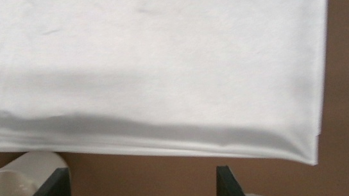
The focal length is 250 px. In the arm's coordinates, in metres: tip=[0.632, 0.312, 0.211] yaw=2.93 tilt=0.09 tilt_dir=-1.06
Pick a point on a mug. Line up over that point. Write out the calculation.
Mug: at (2, 189)
Spot straight below the gripper: (159, 112)
Error right in the image ≈ -0.209 m
Error up in the image ≈ -0.092 m
Image right, in the arm's axes = (cos(yaw), sin(yaw)) = (cos(2.93), sin(2.93)) = (-0.978, 0.210)
Image up, in the arm's axes = (-sin(yaw), cos(yaw)) = (-0.210, -0.978)
Move = error right × image right + error up × image up = -0.209 × (-0.978, 0.210) + (-0.092) × (-0.210, -0.978) = (0.224, 0.046) m
Goal = tip + move = (0.632, 0.312) + (0.224, 0.046) = (0.856, 0.358) m
Length of the move = √(0.224² + 0.046²) = 0.229 m
Lined up to begin with (within 0.02 m)? 0.229 ≥ 0.02, so no
